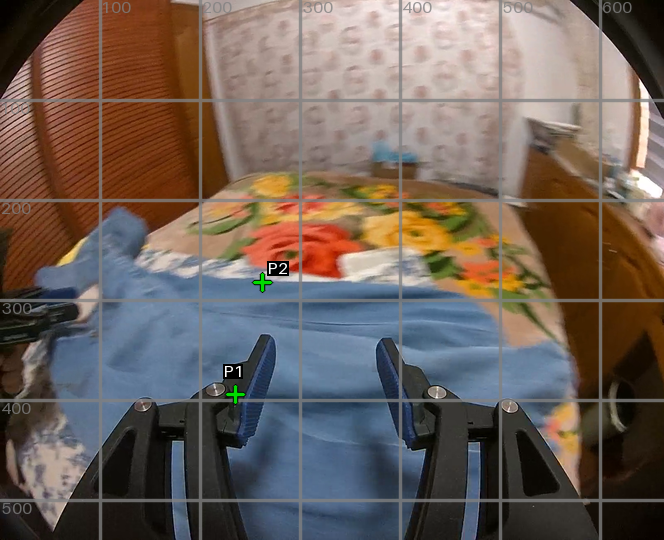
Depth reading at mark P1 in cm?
Approx. 7.5 centimetres
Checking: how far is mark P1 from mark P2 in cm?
Approx. 19.9 centimetres
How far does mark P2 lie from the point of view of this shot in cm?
Approx. 26.8 centimetres
